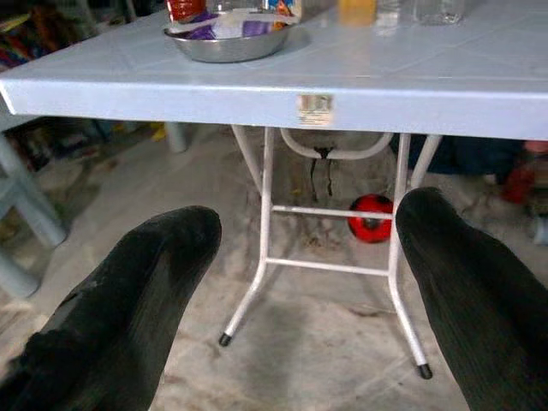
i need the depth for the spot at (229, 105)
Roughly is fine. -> 34cm
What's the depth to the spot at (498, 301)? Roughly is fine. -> 6cm
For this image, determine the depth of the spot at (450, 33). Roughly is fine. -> 42cm
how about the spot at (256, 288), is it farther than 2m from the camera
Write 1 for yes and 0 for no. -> 0
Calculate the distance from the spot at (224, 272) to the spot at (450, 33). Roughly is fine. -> 85cm
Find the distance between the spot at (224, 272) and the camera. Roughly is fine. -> 107cm
